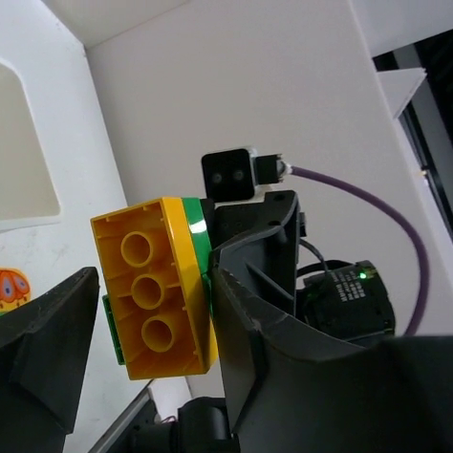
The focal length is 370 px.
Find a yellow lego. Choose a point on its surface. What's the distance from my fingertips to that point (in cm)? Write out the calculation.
Where the fingertips would meet: at (159, 275), depth ≈ 14.9 cm
Yellow lego: at (143, 239), depth ≈ 14.3 cm
Ahead = object depth − fingertip depth = 14.3 − 14.9 = -0.6 cm
Right of the fingertips ≈ -0.6 cm
Down from the fingertips ≈ -1.4 cm
Straight-line distance = √(ahead² + right² + down²) = √((-0.6)² + (-0.6)² + (-1.4)²) = 1.6 cm
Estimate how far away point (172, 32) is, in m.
0.806
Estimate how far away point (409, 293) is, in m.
0.678
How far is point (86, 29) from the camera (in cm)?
79.1
